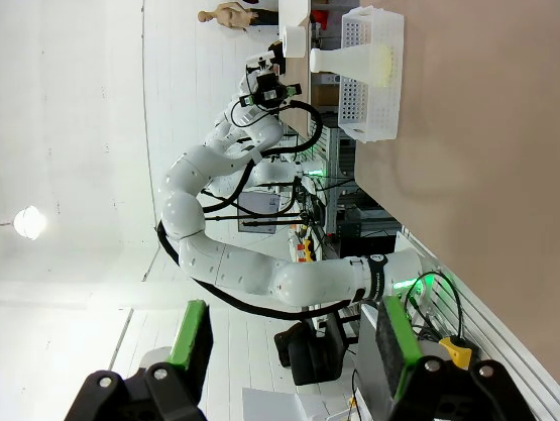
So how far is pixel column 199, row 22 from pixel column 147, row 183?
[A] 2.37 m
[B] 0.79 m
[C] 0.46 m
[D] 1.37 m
A
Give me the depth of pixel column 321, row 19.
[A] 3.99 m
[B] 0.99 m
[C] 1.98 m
A
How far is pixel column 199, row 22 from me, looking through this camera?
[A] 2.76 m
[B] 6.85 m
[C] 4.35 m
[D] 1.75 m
C
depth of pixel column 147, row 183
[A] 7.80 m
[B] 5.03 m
B
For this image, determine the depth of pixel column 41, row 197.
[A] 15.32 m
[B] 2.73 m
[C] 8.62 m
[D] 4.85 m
D
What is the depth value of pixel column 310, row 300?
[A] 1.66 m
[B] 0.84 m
B
